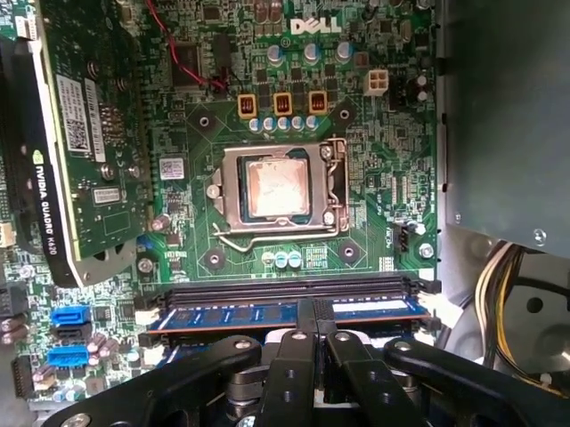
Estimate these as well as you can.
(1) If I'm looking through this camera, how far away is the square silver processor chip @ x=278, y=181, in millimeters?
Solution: 188 millimeters
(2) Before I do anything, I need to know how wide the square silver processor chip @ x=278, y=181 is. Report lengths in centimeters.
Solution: 3.2 centimeters
